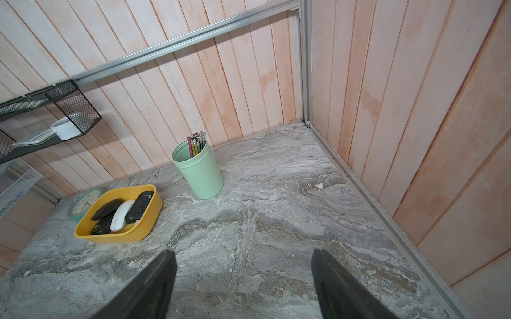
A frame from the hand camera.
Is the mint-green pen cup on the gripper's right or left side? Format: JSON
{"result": "left"}
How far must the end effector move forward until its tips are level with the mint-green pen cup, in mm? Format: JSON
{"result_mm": 381}
